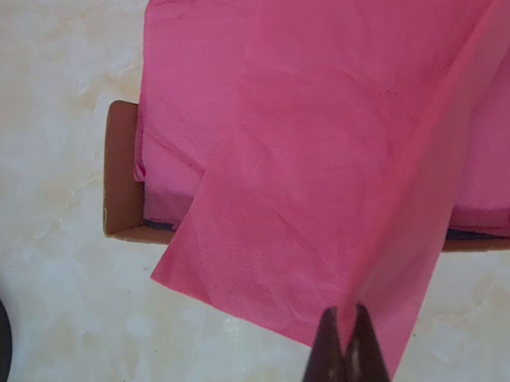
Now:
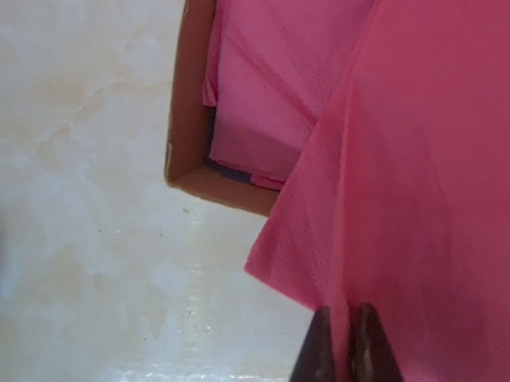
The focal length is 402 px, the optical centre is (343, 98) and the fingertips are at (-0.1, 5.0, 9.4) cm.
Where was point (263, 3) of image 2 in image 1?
[167, 105]
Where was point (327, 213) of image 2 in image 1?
[210, 234]
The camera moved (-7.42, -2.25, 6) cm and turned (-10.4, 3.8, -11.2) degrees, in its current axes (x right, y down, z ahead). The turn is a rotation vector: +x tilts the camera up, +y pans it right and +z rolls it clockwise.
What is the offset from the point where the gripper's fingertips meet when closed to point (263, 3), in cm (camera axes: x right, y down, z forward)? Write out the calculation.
Same point in image 1: (167, 105)
Lens distortion: small
Without the rotation = (167, 105) rotated by (10.4, -3.8, 11.2) degrees = (140, -8)
Shift in x = 140 - 263 = -123 px
Pixels from centre = 140 - 343 = -203 px
Depth = (focal length × move right - pixels from centre × move ahead) / shift = (402 × (-7.42) - (-203) × 6) / (-123) = (-2982.84 - (-1218)) / (-123) = -1764.84 / (-123) = 14.3 cm
Right of the camera ≈ -2.8 cm
Down from the camera ≈ -3.2 cm
From the fingertips = (right, down, depth) - fingertips = (-2.8, -3.2, 14.3) - (-0.1, 5.0, 9.4) = (-2.7, -8.2, 4.9) cm
Between the fingers? no
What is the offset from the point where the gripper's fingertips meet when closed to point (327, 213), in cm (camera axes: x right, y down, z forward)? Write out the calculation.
Same point in image 1: (210, 234)
Lens distortion: small
Without the rotation = (210, 234) rotated by (10.4, -3.8, 11.2) degrees = (169, 129)
Shift in x = 169 - 327 = -158 px
Pixels from centre = 169 - 343 = -174 px
Depth = (focal length × move right - pixels from centre × move ahead) / shift = (402 × (-7.42) - (-174) × 6) / (-158) = (-2982.84 - (-1044)) / (-158) = -1938.84 / (-158) = 12.3 cm
Right of the camera ≈ -0.5 cm
Down from the camera ≈ 3.3 cm
From the fingertips = (right, down, depth) - fingertips = (-0.5, 3.3, 12.3) - (-0.1, 5.0, 9.4) = (-0.4, -1.7, 2.9) cm
Between the fingers? no
